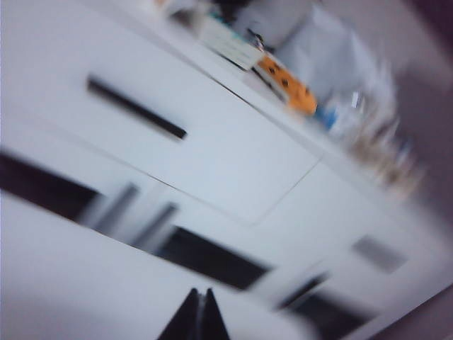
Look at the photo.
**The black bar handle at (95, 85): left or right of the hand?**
Left.

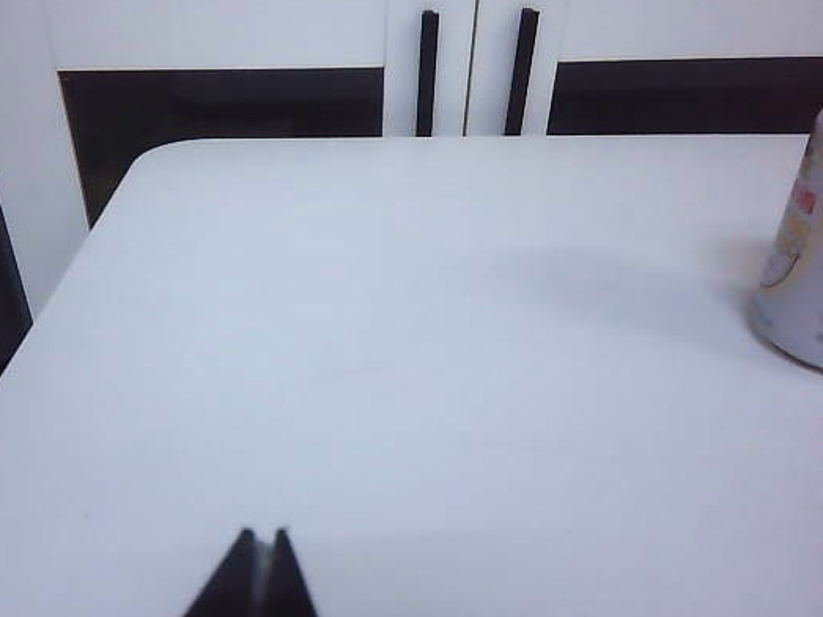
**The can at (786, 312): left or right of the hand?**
Right.

